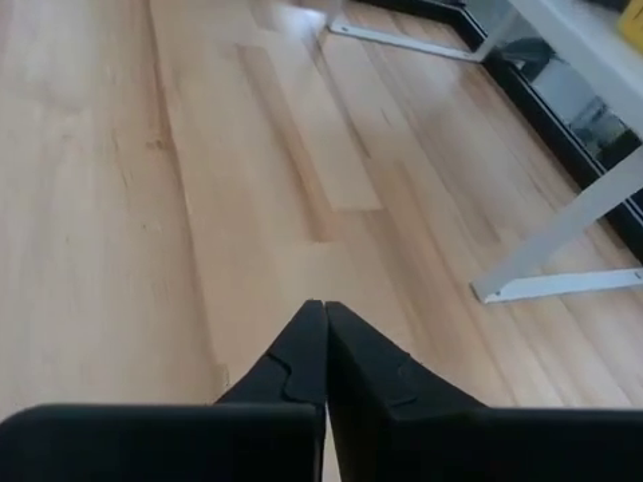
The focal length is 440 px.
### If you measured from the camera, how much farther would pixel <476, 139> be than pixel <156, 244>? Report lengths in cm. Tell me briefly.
20.1 cm behind.

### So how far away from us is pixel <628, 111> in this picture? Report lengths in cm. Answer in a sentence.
The depth is 20.4 cm.

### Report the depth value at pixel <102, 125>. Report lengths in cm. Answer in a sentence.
That's 24.7 cm.

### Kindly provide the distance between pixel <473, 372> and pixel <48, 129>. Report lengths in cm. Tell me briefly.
Somewhere around 27.5 cm.

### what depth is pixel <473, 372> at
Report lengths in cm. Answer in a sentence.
It's roughly 25.1 cm from the lens.

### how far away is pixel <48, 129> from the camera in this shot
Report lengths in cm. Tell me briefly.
Approximately 23.1 cm.

